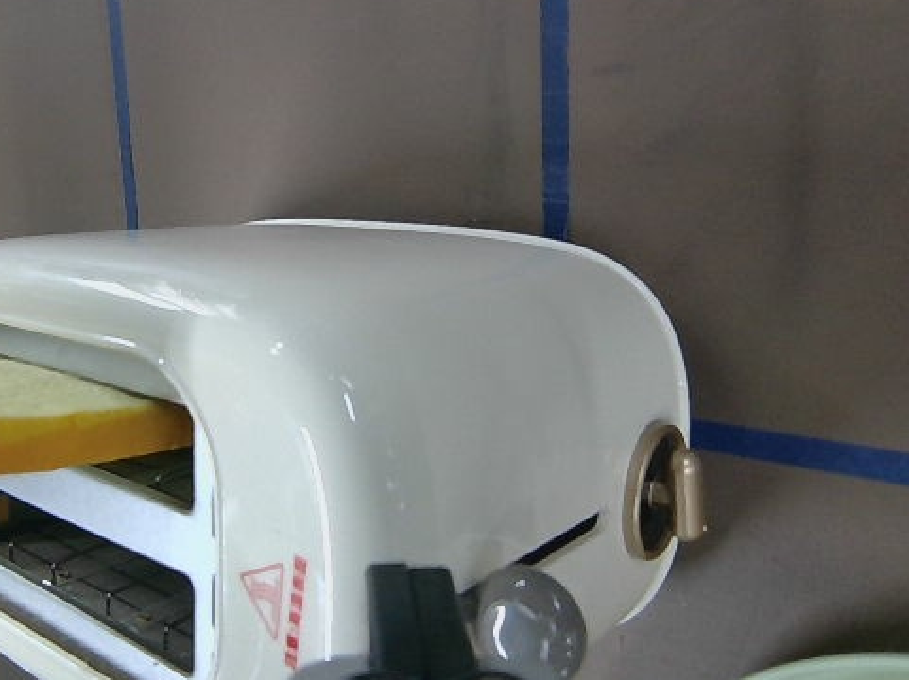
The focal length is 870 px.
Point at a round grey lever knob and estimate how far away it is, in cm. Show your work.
Position in the image: (524, 622)
Endpoints: (477, 609), (582, 651)
Size in pixels = sqrt((582 - 477)**2 + (651 - 609)**2) = 113 px
Real size ~ 2.1 cm
Distance = focal length * real size / size in pixels = 870 * 2.1 / 113 = 16.2 cm
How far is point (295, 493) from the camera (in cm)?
17.5
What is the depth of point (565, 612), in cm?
17.0
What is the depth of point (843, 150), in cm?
24.9
